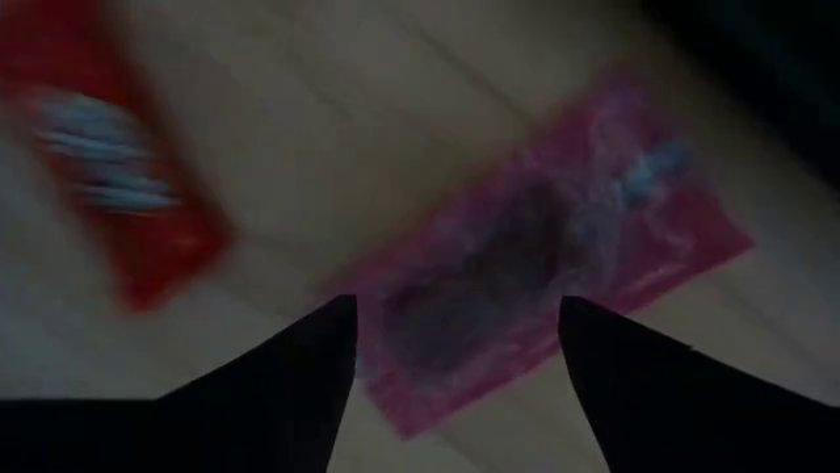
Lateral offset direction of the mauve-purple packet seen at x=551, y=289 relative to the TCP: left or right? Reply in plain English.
With the gripper as reference, the mauve-purple packet seen at x=551, y=289 sits to the right.

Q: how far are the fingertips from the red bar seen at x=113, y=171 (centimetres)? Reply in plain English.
The distance separating the red bar seen at x=113, y=171 from the fingertips is 9.9cm.

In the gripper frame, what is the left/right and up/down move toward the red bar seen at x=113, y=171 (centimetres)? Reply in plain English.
The alignment correction needed for the red bar seen at x=113, y=171 in the gripper's own frame is 9.2cm left and 3.3cm up.

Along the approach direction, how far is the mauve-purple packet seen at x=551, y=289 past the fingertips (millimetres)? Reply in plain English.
Looking down the gripper's axis, the fingertips are behind the mauve-purple packet seen at x=551, y=289 by 17mm.

